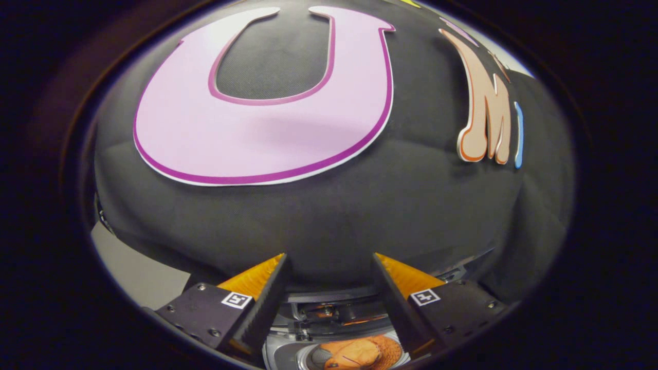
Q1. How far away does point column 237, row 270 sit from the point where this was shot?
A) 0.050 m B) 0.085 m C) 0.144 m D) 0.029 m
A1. C

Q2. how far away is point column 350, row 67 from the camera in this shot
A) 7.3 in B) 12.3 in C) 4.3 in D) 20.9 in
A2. C

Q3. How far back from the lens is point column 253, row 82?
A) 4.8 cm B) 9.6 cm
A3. B

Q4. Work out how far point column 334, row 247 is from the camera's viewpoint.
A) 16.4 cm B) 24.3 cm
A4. A

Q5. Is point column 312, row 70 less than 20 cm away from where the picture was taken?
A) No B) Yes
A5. B

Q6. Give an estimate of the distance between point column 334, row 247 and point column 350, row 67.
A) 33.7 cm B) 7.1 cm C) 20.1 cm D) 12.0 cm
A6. C

